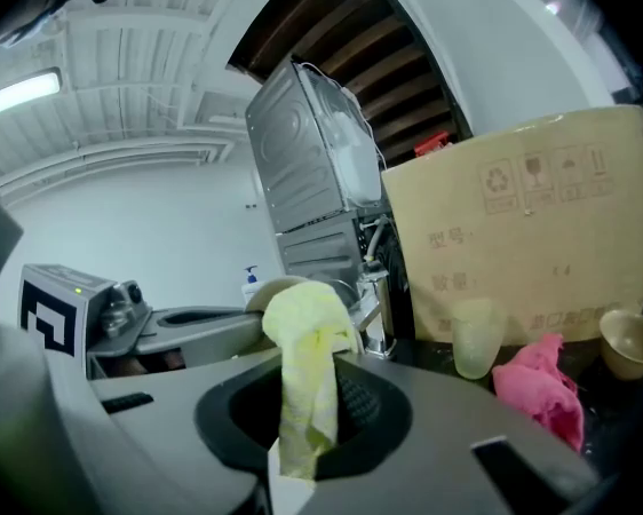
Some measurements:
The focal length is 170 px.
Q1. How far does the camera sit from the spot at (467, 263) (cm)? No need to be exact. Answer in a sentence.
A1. In this image, the depth of the spot at (467, 263) is roughly 23 centimeters.

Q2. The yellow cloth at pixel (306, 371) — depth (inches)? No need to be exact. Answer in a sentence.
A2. The camera is separated from the yellow cloth at pixel (306, 371) by 3 inches.

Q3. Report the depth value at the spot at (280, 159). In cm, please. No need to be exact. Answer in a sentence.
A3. The distance from the camera to the spot at (280, 159) is 73 centimeters.

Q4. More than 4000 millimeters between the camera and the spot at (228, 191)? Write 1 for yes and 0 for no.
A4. 0

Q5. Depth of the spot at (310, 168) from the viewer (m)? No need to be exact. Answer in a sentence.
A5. The spot at (310, 168) lies at roughly 0.65 meters from the camera.

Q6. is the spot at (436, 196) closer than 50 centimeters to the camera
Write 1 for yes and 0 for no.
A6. 1

